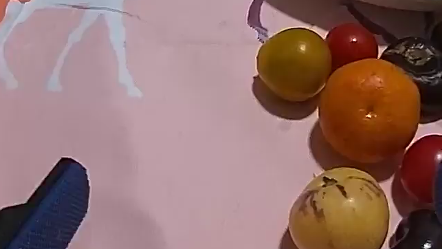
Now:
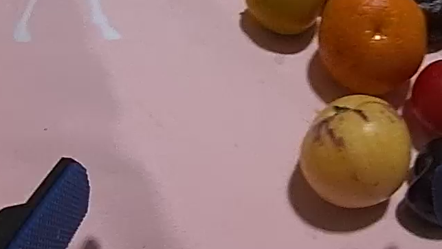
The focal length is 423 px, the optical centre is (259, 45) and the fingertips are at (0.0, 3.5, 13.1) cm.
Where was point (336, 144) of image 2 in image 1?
[317, 215]
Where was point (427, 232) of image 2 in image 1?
out of view
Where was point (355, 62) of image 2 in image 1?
[348, 136]
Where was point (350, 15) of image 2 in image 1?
[346, 93]
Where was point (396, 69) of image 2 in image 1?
[387, 143]
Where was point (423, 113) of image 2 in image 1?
[409, 185]
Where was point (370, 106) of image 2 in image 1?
[352, 181]
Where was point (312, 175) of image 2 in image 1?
[297, 239]
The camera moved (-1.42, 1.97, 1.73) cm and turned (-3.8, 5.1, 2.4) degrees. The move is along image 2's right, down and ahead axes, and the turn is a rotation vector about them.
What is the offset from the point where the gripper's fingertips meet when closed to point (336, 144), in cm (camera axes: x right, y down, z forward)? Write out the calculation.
Same point in image 1: (317, 215)
Lens distortion: significant, but it mostly cancels in the depth
With the camera's turn undone = (317, 215) rotated by (3.8, -5.1, -2.4) degrees = (284, 180)
Parallax in x = 284 − 336 = -52 px
Pixels from centre = 284 − 259 = 25 px
Depth = (focal length × move right − pixels from centre × move ahead) ÷ parallax = (423 × (-1.42) − 25 × 1.73) ÷ (-52) = (-600.66 − 43.25) ÷ (-52) = -643.91 ÷ (-52) = 12.4 cm
Right of the camera = (x − centre x) × depth ÷ focal length = (336 − 259) × 12.4 ÷ 423 = 2.3 cm
Down from the camera = (y − centre y) × depth ÷ focal length = (144 − 45) × 12.4 ÷ 423 = 2.9 cm
From the fingertips = (right, down, depth) − fingertips = (2.3, 2.9, 12.4) − (0.0, 3.5, 13.1) = (2.3, -0.6, -0.7) cm
Is that point where the fingertips would close? maybe
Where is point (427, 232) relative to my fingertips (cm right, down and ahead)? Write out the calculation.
Same point in image 1: out of view, so can't triangulate
Estimated depth ≈ 13.9 cm
Right of the camera ≈ 6.3 cm
Down from the camera ≈ 7.0 cm
From the fingertips = (right, down, depth) − fingertips = (6.3, 7.0, 13.9) − (0.0, 3.5, 13.1) = (6.3, 3.5, 0.8) cm
Is that point where the fingertips would close? no
